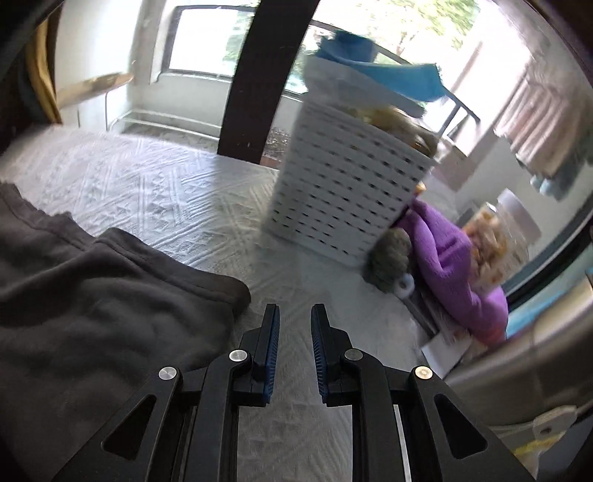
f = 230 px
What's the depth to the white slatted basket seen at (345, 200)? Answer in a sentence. The white slatted basket seen at (345, 200) is at a depth of 14.8 centimeters.
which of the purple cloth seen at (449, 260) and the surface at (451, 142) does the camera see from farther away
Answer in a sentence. Comparing the purple cloth seen at (449, 260) with the surface at (451, 142), the object at greater depth is the surface at (451, 142).
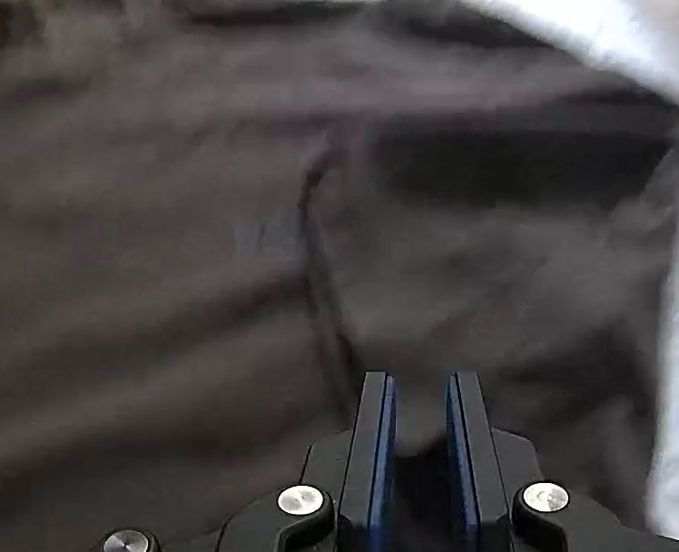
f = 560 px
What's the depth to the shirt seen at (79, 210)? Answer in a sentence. The shirt seen at (79, 210) is at a depth of 21.8 centimeters.
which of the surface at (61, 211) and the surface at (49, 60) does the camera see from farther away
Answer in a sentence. Comparing the surface at (61, 211) with the surface at (49, 60), the object at greater depth is the surface at (49, 60).
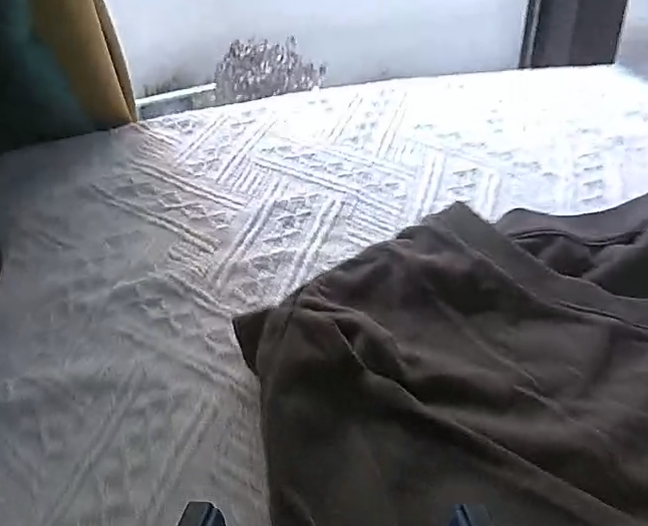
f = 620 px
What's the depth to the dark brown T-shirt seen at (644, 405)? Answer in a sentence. The dark brown T-shirt seen at (644, 405) is at a depth of 20.7 centimeters.
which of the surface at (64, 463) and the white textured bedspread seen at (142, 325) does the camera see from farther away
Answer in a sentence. Comparing the surface at (64, 463) with the white textured bedspread seen at (142, 325), the object at greater depth is the white textured bedspread seen at (142, 325).
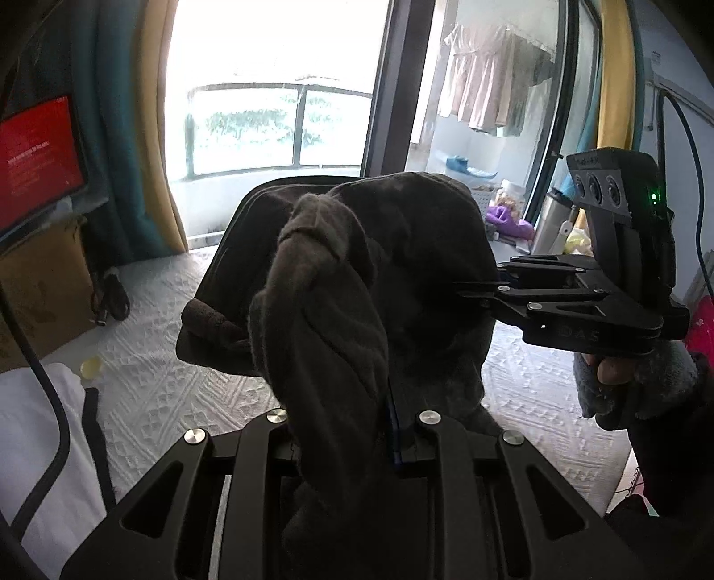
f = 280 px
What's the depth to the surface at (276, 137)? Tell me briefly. The surface at (276, 137) is at a depth of 162.3 centimeters.
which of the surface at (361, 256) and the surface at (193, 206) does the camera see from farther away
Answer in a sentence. Comparing the surface at (361, 256) with the surface at (193, 206), the object at greater depth is the surface at (193, 206).
